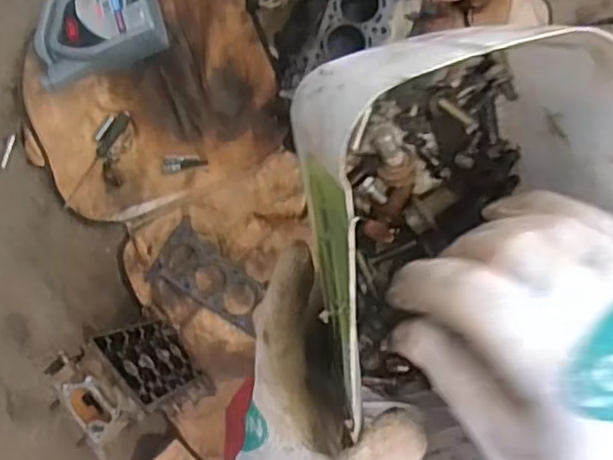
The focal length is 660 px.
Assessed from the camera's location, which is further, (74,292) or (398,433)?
(74,292)

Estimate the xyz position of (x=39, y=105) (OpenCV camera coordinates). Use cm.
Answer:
(-59.1, -27.4, 140.6)

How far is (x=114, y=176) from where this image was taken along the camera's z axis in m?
1.421

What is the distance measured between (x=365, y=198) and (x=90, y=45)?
3.839ft

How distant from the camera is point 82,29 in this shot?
1347mm

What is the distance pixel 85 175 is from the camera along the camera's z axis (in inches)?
55.90

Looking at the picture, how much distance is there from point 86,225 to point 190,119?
1.081 ft

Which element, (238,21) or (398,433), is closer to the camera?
(398,433)

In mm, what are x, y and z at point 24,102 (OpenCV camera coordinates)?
(-633, -285, 1423)

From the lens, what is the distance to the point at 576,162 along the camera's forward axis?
312 mm

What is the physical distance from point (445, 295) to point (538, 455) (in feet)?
0.209

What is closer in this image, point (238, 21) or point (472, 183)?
point (472, 183)

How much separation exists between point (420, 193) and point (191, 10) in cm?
120.7

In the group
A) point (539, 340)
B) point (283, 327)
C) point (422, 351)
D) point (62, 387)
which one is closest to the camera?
point (539, 340)

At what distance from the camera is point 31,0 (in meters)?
1.450

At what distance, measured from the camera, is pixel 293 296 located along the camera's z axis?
13.21 inches

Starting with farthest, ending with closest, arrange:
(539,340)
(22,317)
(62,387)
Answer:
1. (22,317)
2. (62,387)
3. (539,340)

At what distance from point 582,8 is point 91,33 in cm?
100.7

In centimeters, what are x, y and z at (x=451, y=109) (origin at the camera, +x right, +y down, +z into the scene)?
(6.9, -5.9, 33.6)

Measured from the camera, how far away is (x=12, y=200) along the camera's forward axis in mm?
1423

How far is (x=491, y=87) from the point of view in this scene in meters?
0.347

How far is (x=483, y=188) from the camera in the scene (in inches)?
14.19

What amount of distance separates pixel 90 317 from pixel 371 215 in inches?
46.68
